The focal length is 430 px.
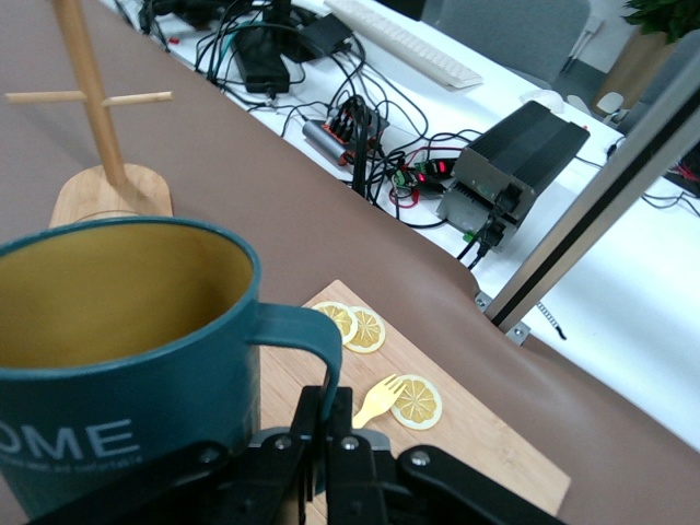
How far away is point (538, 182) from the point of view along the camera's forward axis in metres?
0.579

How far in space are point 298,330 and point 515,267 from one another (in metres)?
0.582

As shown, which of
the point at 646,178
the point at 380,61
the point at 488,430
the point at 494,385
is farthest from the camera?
the point at 380,61

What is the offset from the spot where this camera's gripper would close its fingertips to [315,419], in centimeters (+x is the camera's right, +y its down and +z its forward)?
(-0.2, -1.2, -2.6)

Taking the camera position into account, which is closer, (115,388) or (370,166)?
(115,388)

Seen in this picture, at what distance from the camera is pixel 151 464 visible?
0.106m

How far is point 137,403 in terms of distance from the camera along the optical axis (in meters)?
0.093

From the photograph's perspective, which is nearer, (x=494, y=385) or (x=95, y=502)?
(x=95, y=502)

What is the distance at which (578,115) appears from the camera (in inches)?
39.67

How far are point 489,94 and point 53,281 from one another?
3.385 feet

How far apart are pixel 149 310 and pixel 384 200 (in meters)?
0.539

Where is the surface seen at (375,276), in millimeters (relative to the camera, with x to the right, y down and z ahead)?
(29, 12, 554)

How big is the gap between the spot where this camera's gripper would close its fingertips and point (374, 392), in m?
0.275

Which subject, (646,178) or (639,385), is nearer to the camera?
(646,178)

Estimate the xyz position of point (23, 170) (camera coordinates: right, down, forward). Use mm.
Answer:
(-432, -127, 551)

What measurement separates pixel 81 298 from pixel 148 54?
811 mm

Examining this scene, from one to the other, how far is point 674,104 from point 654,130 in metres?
0.021

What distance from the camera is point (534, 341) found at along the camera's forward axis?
1.763 ft

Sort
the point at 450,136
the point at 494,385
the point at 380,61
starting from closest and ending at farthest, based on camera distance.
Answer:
the point at 494,385, the point at 450,136, the point at 380,61

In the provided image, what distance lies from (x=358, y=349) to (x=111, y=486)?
1.230 ft

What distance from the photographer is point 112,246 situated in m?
0.141

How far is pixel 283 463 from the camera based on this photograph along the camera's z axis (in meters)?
0.109

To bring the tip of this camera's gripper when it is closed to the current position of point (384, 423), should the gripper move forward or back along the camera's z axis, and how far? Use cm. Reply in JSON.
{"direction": "forward", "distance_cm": 25.9}

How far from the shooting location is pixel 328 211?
2.023ft

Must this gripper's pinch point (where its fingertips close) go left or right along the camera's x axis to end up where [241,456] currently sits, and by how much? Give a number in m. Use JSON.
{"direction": "left", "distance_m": 0.021}

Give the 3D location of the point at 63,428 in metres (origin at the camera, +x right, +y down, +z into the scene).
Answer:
(-0.062, 0.034, 0.090)

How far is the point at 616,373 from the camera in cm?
55.4
